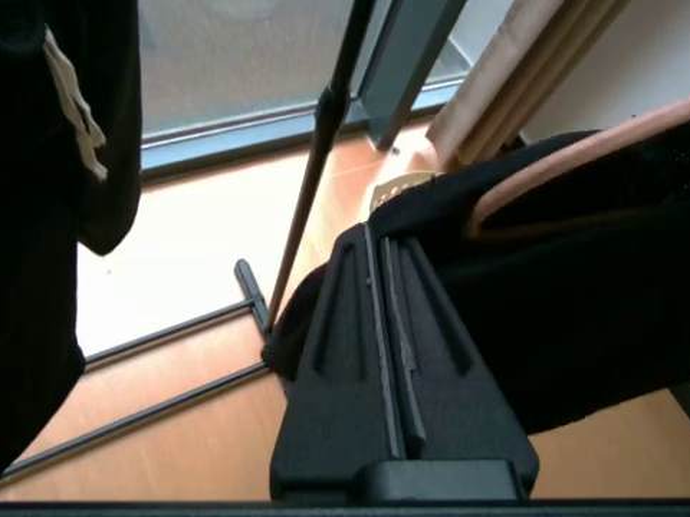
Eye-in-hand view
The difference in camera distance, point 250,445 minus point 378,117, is -0.44 meters.
